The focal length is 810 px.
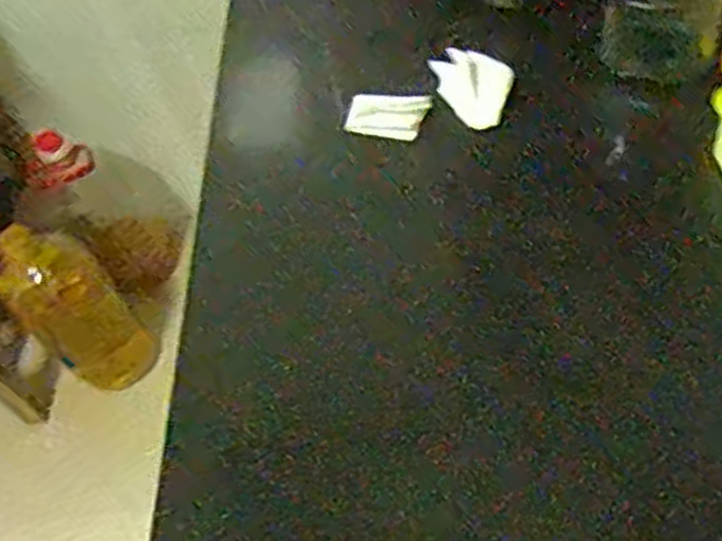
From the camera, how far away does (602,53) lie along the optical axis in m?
0.712

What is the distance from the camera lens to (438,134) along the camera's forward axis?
0.758m

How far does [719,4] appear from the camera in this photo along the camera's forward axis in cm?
67.9

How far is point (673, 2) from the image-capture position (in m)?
0.681

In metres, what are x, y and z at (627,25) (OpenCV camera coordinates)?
(0.242, -0.223, 0.693)

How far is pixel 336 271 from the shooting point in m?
0.676

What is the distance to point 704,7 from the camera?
68.1 cm

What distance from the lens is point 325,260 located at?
0.673 metres

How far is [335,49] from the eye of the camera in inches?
32.17

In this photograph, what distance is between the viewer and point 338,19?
798 mm
